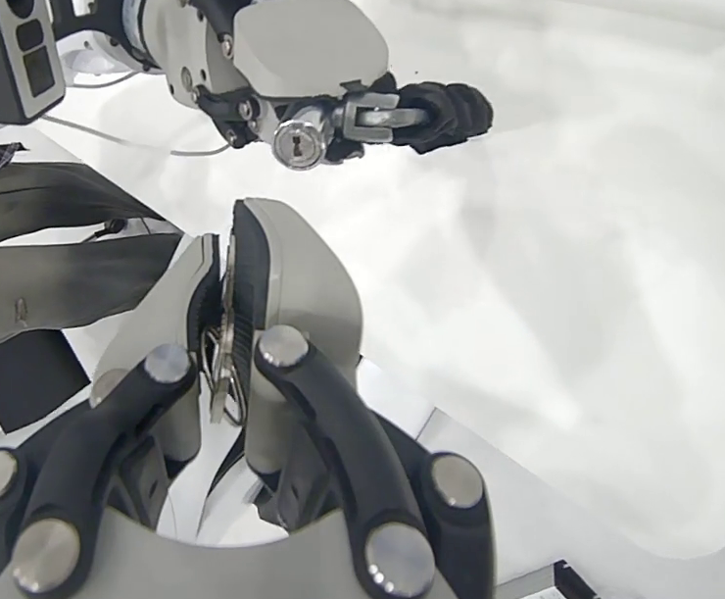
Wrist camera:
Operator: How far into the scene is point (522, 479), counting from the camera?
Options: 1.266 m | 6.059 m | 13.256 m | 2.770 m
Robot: 1.266 m
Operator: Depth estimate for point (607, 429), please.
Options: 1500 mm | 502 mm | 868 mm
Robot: 502 mm
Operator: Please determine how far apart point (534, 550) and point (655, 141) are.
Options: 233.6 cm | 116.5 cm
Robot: 116.5 cm
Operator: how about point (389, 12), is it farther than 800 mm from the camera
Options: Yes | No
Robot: No
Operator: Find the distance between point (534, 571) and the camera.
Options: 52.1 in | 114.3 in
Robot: 52.1 in
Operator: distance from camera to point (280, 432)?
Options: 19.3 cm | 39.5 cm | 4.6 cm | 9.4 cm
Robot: 9.4 cm
